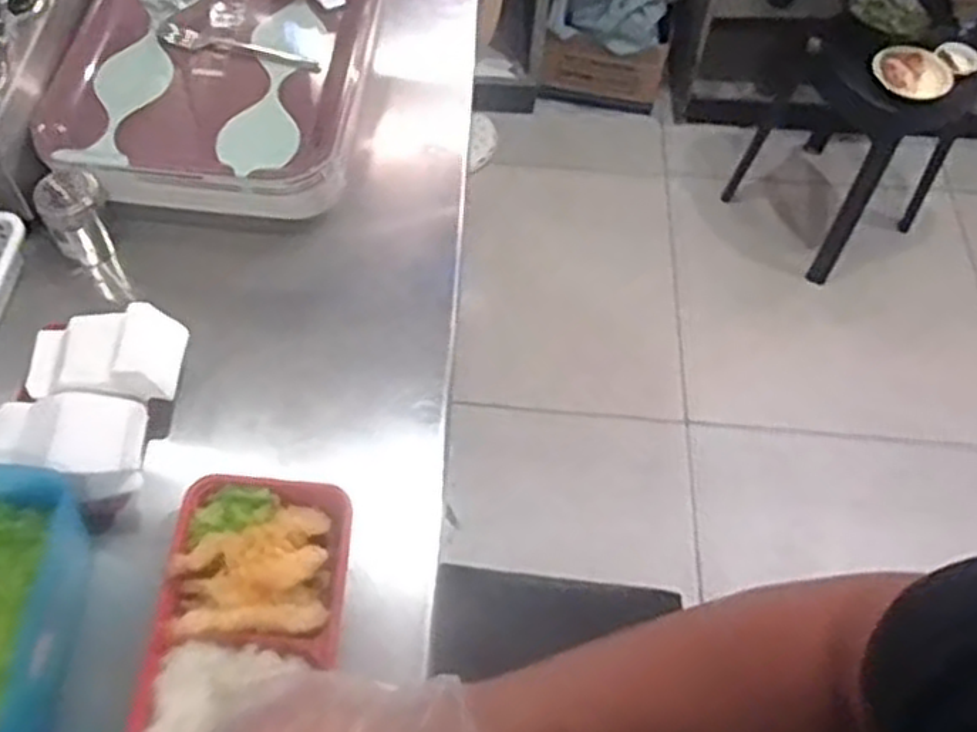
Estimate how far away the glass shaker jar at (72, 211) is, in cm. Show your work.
Endpoints: (51, 170), (106, 261)
Actual size ~ 11.0 cm
Size in the image = sqrt((106 - 51)**2 + (261 - 170)**2) = 106 px
Focal length ~ 930 px
Distance from the camera = focal length * actual size / size in the image = 930 * 11.0 / 106 = 96.5 cm
